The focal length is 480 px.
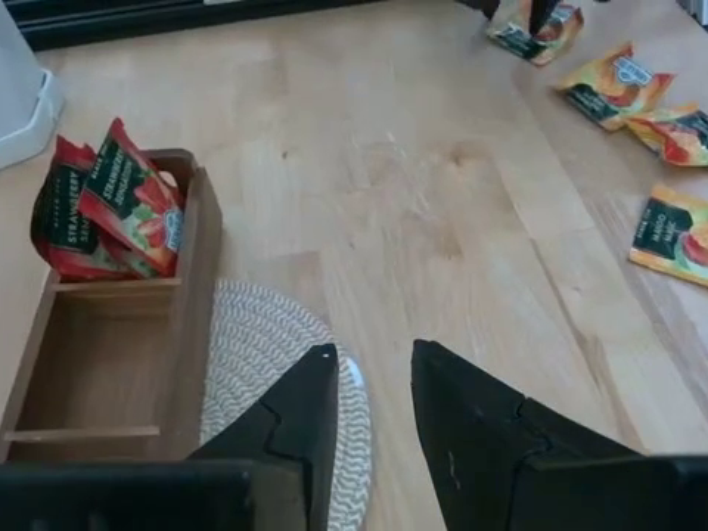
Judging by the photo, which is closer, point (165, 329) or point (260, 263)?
point (165, 329)

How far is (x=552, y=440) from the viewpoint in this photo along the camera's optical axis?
2.47 inches

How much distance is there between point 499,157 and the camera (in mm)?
360

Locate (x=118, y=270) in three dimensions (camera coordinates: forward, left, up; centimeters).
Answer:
(24.1, 12.3, -0.3)

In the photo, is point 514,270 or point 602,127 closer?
point 514,270

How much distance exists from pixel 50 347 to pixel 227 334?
3.68 inches

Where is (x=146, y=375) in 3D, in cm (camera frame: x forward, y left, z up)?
(26.4, 11.8, -6.2)

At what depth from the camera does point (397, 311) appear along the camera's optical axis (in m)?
0.294

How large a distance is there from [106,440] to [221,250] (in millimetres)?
147

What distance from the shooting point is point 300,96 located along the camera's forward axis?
0.400 meters

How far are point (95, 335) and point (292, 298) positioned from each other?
0.388 feet

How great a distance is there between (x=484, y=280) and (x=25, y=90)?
365 mm

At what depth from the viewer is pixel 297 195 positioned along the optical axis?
0.343 meters

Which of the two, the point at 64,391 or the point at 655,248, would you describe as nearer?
the point at 64,391

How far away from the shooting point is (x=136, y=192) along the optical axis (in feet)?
0.783

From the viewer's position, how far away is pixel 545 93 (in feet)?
1.299

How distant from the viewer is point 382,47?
43.2 cm

